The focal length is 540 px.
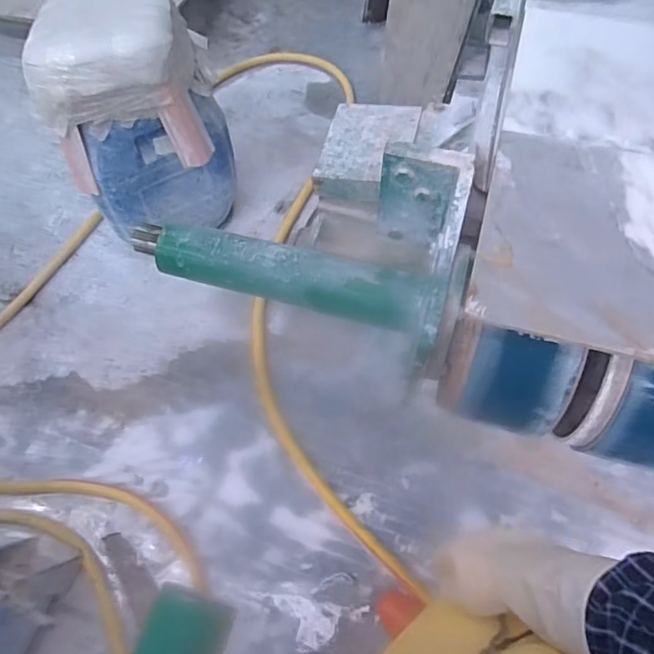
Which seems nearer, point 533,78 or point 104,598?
point 533,78

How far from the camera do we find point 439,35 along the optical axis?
1.268m

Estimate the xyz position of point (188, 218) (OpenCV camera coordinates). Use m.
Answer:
(-0.377, -0.297, 1.446)

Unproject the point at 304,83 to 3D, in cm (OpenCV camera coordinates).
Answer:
(-8.1, -84.6, 184.4)

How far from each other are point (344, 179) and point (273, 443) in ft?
2.240

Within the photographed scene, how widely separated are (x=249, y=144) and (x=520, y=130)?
118.3cm

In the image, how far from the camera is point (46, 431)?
1.369 meters

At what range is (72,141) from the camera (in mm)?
1169

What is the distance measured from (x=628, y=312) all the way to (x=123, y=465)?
1.185 m

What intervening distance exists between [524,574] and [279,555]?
0.826 metres

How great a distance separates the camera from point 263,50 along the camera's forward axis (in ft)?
6.397

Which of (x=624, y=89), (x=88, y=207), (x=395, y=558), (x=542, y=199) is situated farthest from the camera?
(x=88, y=207)

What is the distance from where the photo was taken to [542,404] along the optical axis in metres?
0.668

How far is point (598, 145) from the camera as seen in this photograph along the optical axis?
0.729m

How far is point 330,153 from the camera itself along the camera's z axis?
1266 millimetres

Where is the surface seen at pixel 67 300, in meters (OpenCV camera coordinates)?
(-0.729, -0.075, 1.486)

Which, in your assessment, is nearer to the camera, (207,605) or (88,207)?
(207,605)

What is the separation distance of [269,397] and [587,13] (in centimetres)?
103.6

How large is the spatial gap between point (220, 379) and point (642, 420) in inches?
42.01

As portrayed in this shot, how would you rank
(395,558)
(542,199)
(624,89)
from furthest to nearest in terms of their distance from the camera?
(395,558) → (624,89) → (542,199)

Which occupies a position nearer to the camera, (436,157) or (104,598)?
(436,157)

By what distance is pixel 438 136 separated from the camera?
121.7cm

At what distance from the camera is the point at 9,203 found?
1.651 metres
